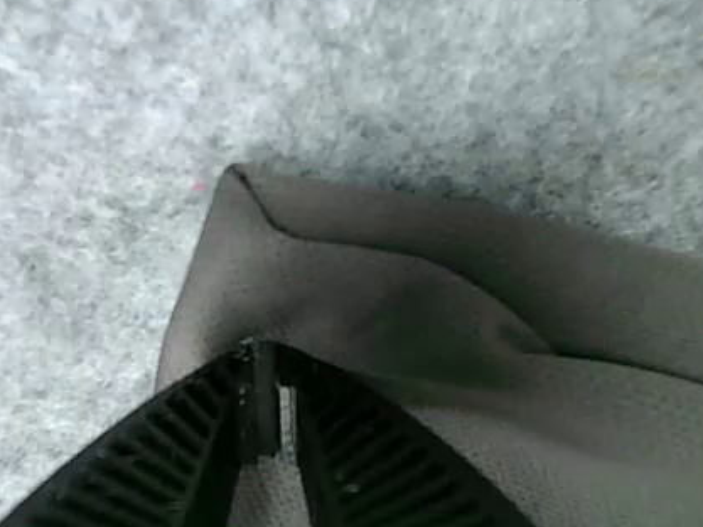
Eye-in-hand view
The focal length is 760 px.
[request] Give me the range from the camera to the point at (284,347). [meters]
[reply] 0.119 meters
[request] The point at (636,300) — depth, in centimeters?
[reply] 11.6 centimeters
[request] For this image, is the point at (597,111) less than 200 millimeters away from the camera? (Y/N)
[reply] Y
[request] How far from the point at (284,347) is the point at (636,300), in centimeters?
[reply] 5.3 centimeters
